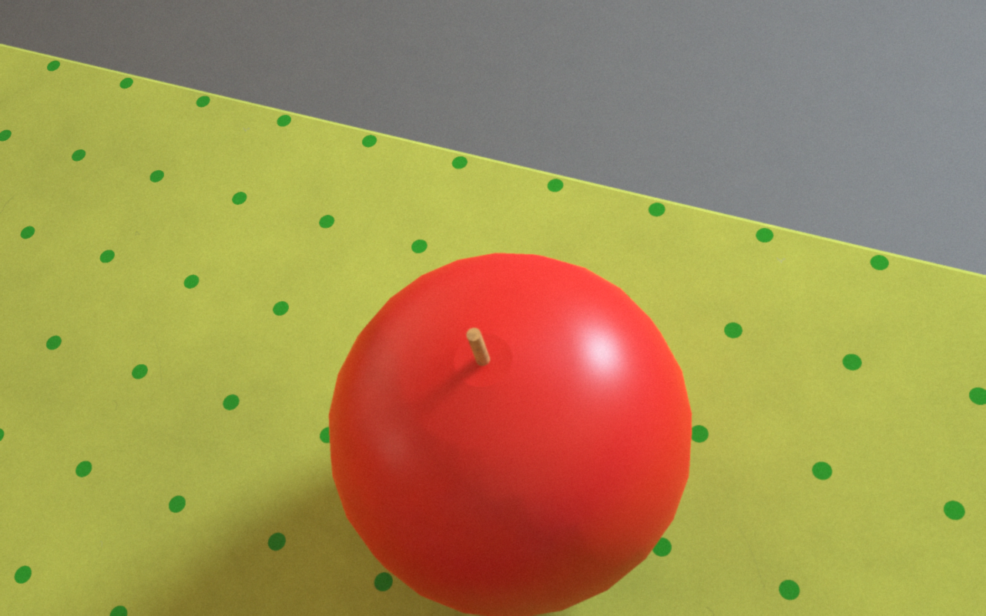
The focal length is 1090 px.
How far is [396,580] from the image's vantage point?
0.25 meters

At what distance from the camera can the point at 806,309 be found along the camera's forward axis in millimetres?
269

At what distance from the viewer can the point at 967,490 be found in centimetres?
24.2

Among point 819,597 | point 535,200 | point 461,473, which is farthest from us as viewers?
point 535,200

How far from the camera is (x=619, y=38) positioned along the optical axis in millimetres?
1266

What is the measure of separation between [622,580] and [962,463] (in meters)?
0.08

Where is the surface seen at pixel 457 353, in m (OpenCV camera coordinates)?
(-0.007, 0.008, 0.200)

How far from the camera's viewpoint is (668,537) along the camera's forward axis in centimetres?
24.7

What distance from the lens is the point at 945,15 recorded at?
120.9 cm

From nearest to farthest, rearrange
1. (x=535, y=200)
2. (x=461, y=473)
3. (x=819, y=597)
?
(x=461, y=473) → (x=819, y=597) → (x=535, y=200)

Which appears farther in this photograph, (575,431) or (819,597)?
(819,597)

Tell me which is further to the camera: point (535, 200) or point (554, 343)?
point (535, 200)

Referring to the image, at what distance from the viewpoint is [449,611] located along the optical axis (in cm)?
24.7

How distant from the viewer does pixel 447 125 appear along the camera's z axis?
1.24m

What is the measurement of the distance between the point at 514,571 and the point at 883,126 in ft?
3.50

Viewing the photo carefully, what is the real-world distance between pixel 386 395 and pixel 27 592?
125mm

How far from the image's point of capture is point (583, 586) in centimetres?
20.5

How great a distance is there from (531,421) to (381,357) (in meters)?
0.03

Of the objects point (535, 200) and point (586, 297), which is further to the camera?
point (535, 200)

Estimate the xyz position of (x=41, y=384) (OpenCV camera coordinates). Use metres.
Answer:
(-0.122, 0.021, 0.294)

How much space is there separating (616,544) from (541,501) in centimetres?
1.9

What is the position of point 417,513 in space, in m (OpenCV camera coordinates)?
(-0.014, 0.037, 0.197)
